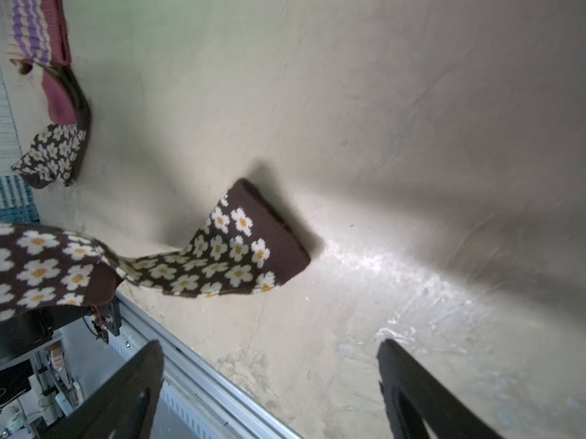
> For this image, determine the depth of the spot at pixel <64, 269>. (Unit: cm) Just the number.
16.4
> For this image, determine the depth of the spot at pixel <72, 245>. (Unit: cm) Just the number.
15.9
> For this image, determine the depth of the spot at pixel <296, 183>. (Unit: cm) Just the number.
15.9
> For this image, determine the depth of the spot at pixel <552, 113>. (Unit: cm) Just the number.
10.1
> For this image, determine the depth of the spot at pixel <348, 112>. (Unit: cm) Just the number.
13.4
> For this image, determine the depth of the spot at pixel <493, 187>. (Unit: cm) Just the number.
11.4
